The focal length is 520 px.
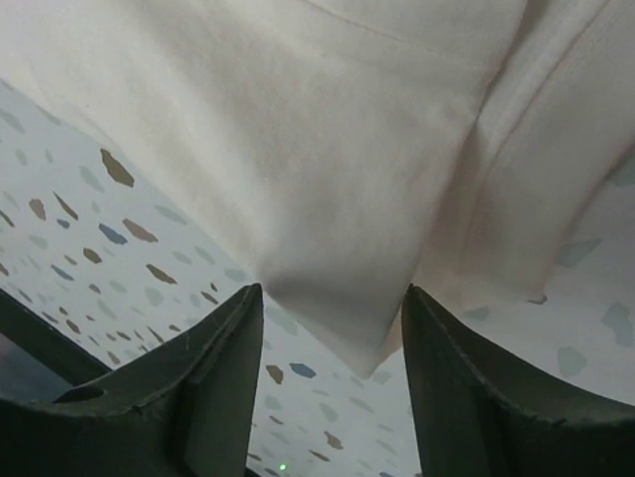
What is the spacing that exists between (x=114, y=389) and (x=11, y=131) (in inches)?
8.83

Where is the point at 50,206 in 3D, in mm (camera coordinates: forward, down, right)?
(288, -17, -146)

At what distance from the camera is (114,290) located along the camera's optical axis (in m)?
0.32

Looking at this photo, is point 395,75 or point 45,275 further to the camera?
point 45,275

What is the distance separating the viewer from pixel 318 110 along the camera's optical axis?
0.429 feet

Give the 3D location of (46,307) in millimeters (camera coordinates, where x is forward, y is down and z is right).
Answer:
(422, 55, -217)

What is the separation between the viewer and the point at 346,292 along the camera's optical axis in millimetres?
146

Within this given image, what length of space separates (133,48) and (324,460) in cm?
29.2

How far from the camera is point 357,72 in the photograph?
0.405 feet

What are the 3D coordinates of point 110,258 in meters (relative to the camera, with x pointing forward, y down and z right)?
(0.296, 0.011, -0.116)

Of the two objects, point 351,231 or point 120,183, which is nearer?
point 351,231

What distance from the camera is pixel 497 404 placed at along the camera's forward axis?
2.79 inches

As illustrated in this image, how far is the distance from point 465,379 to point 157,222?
7.41 inches

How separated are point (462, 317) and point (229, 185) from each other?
91mm

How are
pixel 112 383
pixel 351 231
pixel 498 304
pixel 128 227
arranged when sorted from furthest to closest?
pixel 128 227, pixel 498 304, pixel 351 231, pixel 112 383

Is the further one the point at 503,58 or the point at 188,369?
the point at 503,58

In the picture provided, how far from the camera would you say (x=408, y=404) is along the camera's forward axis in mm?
240

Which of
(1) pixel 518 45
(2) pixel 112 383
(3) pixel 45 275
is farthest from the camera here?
(3) pixel 45 275

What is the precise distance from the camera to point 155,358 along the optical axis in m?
0.09

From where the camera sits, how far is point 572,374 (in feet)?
0.56

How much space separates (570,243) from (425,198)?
0.04 meters

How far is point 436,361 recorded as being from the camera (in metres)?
0.10

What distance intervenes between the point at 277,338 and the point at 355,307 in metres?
0.12
